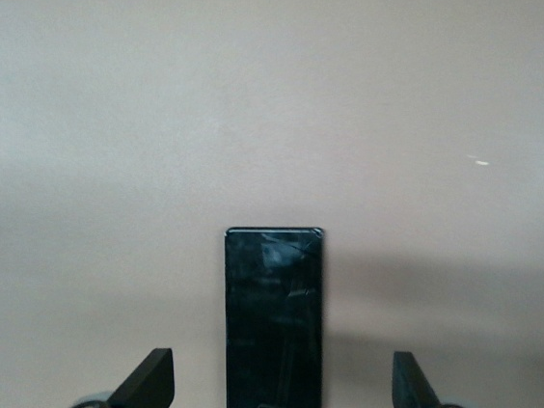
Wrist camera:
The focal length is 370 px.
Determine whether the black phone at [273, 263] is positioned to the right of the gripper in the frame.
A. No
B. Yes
A
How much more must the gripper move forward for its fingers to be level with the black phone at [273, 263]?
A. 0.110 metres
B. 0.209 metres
A
